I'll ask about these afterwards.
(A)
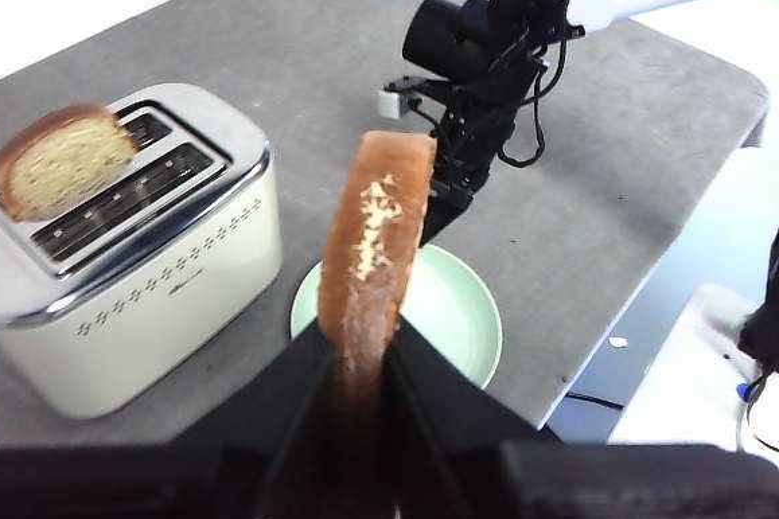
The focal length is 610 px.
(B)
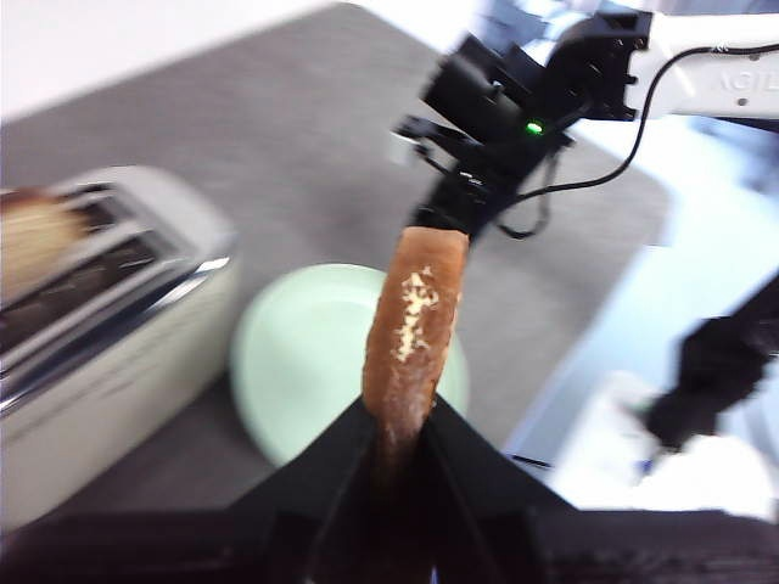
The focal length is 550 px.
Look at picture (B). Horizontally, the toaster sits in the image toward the left.
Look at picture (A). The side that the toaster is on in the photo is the left.
